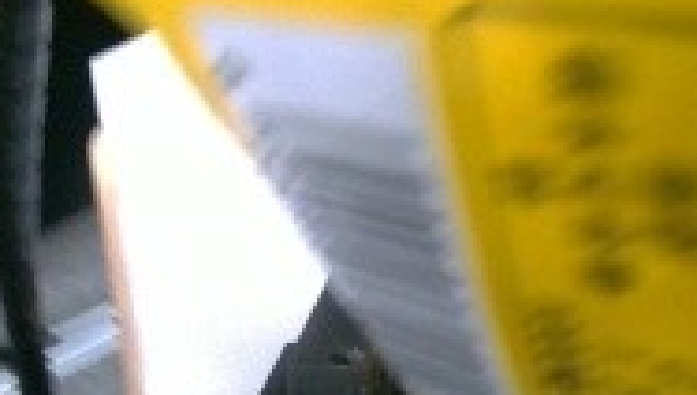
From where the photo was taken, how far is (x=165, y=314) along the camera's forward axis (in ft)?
0.806

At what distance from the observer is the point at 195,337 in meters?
0.235

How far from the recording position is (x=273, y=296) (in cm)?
23.4

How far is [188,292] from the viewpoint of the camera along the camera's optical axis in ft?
0.816

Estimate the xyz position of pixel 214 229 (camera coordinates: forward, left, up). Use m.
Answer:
(0.264, 0.040, -0.010)

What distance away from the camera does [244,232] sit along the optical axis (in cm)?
25.8

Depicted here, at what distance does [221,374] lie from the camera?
8.73 inches

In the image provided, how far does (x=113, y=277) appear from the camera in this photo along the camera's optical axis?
268 millimetres

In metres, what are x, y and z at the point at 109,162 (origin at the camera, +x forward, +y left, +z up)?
(0.310, 0.083, 0.012)

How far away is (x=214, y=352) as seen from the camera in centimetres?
22.9

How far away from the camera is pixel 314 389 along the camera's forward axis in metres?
0.083

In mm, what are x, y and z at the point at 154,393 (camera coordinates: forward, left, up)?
(226, 51, -53)
